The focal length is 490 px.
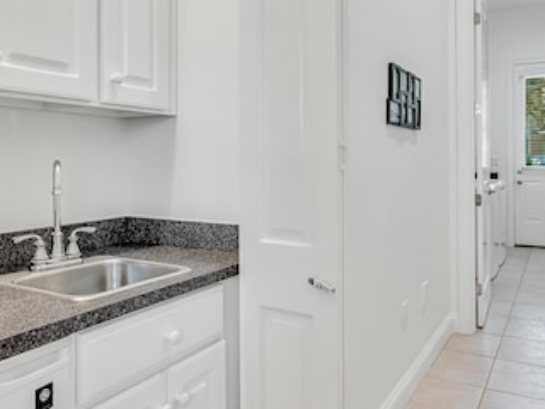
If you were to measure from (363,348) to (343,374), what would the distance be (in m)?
0.62

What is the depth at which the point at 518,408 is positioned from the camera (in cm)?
248

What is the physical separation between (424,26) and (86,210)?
213 cm

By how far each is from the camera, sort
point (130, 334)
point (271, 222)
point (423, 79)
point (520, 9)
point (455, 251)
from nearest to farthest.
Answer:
point (130, 334) < point (271, 222) < point (423, 79) < point (455, 251) < point (520, 9)

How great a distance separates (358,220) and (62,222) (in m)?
1.13

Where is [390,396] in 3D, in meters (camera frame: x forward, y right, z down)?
(2.35, 0.54, 0.87)

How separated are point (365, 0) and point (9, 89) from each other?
4.51 feet

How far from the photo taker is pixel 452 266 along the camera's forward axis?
3.44 metres

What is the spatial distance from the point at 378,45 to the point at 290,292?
3.98ft

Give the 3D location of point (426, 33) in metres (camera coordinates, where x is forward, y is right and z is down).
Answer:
(2.86, 0.91, -1.02)

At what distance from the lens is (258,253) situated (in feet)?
5.07

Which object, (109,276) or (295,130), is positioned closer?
(295,130)

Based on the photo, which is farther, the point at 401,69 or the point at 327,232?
the point at 401,69

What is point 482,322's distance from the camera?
11.8ft

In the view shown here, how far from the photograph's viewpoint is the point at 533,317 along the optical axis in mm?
3772

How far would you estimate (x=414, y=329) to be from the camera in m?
2.72

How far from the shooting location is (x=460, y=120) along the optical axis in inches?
132

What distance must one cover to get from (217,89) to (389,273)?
1153mm

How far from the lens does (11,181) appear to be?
5.46ft

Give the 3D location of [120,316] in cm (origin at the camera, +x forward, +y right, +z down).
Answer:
(123, -37, 27)

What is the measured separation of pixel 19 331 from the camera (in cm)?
101

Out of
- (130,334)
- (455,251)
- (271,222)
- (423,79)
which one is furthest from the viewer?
(455,251)

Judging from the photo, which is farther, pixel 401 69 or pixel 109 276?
pixel 401 69
